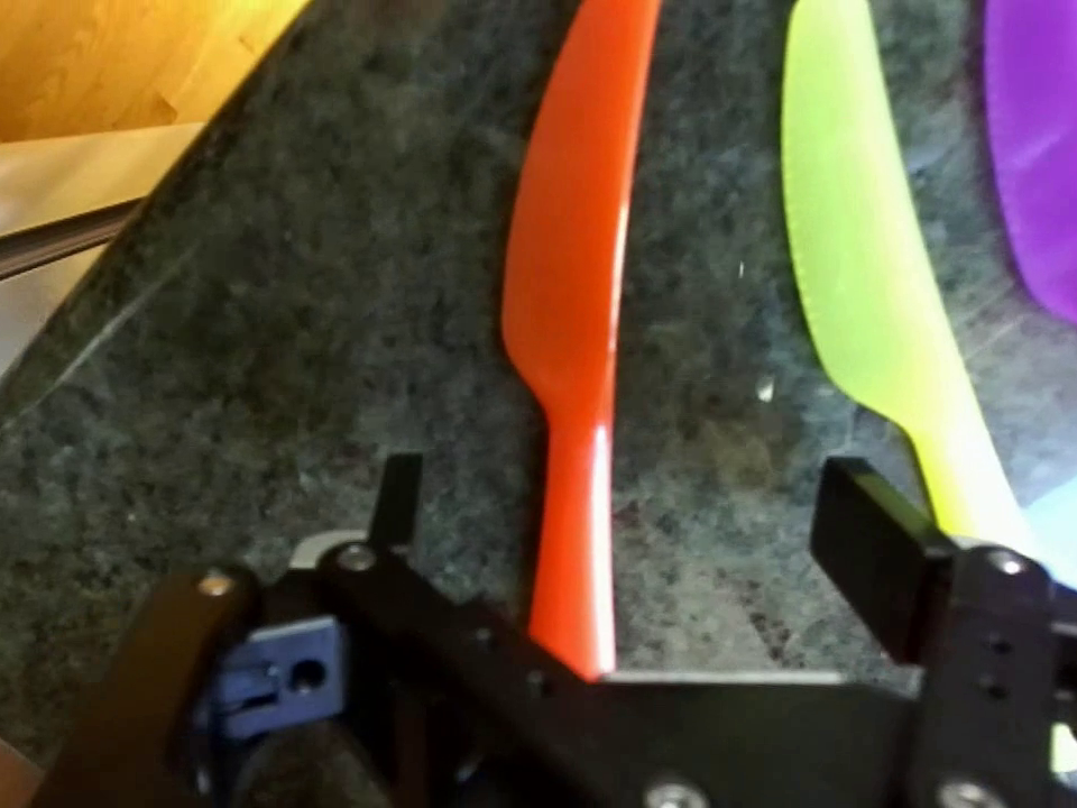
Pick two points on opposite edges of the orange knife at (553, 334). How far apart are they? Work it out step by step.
True size ≈ 2.2 cm
Edge pixels: (503, 331), (616, 339)
Size in the image = √((616 − 503)² + (339 − 331)²) = 113 px
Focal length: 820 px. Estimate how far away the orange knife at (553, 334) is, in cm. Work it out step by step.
Depth = focal length × true size / size in the image = 820 × 2.2 / 113 = 16.0 cm
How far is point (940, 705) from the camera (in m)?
0.08
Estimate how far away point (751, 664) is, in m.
0.19
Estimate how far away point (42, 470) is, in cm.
18.9
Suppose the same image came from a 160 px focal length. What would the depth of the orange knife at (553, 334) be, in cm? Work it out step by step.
Depth = focal length × true size / size in the image = 160 × 2.2 / 113 = 3.1 cm
